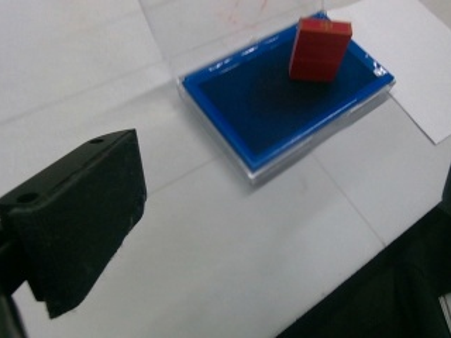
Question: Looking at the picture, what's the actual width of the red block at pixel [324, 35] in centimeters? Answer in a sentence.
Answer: I'd put it at 3.3 centimetres.

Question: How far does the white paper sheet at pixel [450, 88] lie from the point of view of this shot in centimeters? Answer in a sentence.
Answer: Its depth is about 25.0 centimetres.

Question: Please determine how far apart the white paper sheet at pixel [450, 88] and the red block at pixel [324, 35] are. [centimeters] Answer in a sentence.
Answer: I get 13.4 centimetres.

